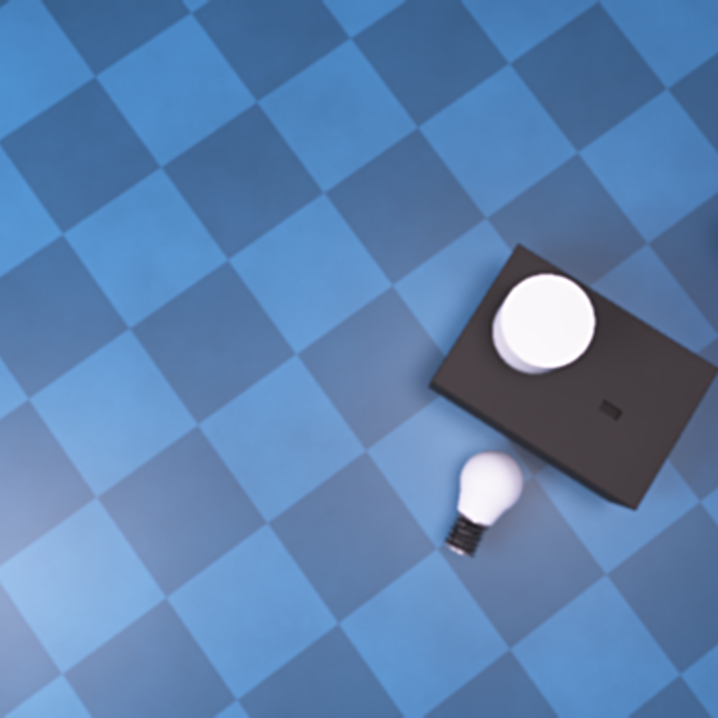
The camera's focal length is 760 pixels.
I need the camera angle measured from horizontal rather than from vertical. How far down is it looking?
83°

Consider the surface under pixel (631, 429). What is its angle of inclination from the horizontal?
0°

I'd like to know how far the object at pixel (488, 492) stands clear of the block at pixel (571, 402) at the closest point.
0.6 cm

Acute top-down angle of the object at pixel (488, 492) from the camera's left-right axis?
63°

